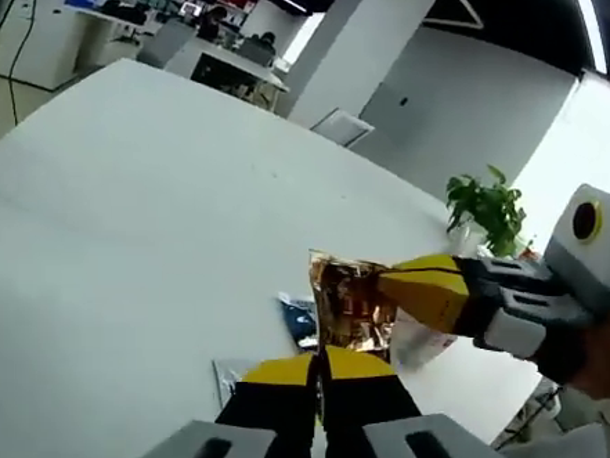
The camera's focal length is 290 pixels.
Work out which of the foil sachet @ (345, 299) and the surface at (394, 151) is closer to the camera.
The foil sachet @ (345, 299).
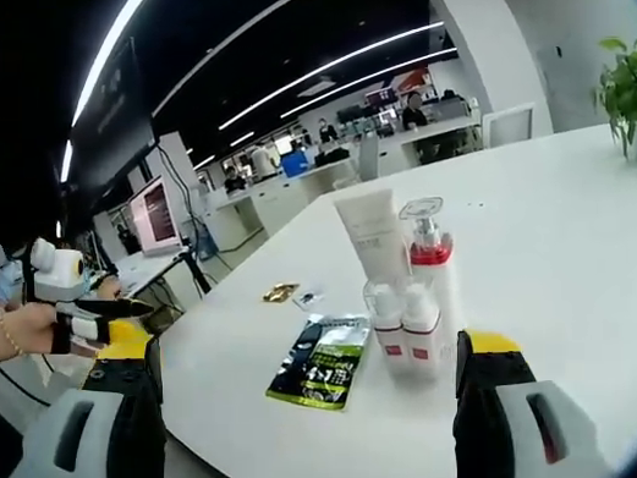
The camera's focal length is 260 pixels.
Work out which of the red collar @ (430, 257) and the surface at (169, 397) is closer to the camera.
The red collar @ (430, 257).
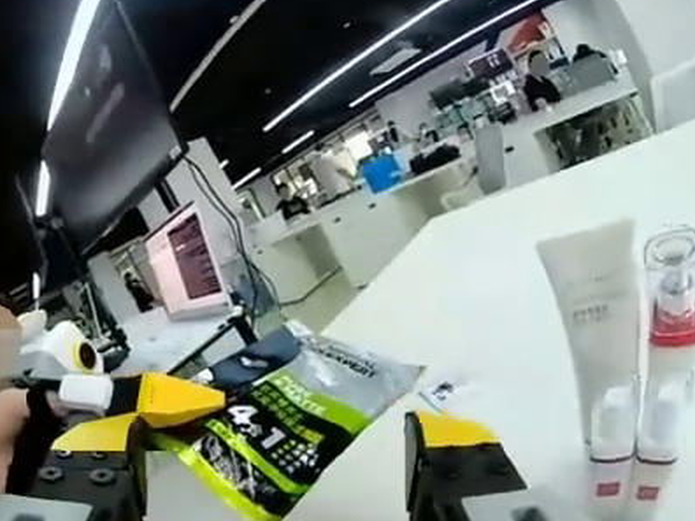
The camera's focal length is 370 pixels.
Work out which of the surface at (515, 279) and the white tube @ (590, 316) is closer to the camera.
The white tube @ (590, 316).
